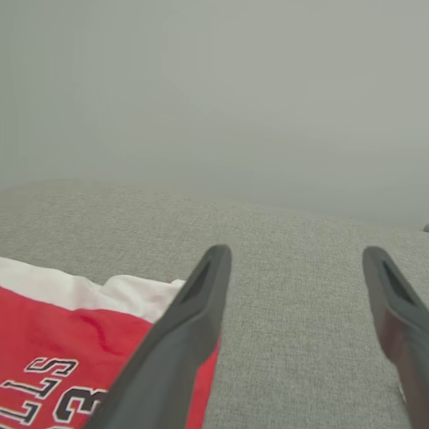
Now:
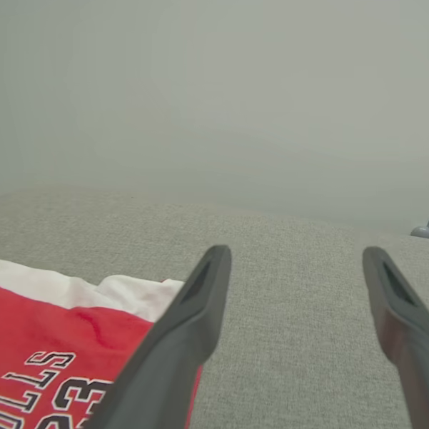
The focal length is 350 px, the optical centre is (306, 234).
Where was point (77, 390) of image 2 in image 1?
[79, 401]
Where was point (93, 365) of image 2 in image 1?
[97, 374]
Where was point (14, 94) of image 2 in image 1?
[20, 85]
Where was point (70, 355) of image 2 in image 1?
[72, 362]
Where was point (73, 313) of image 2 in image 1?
[76, 316]
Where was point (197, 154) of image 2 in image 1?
[205, 147]
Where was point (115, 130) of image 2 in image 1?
[122, 123]
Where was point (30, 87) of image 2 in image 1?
[35, 78]
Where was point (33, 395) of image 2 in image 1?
[32, 405]
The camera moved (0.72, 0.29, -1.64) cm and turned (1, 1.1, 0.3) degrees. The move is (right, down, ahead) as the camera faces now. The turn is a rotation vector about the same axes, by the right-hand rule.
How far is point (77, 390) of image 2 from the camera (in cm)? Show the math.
Match in image 1: (79, 401)
Lens distortion: too large to triangulate
Depth ≈ 17.8 cm
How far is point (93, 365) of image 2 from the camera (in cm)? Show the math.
Match in image 1: (97, 374)
Lens distortion: small
With the camera's turn undone = (97, 374) rotated by (-1, -1.1, -0.3) degrees = (87, 384)
Disparity in y = 384 - 365 = 19 px
Pixels from centre = 384 - 234 = 150 px
Depth = (focal length × move down - pixels from centre × move ahead) / disparity = (350 × 0.29 - 150 × (-1.64)) / 19 = (101.5 - (-246)) / 19 = 347.5 / 19 = 18.3 cm
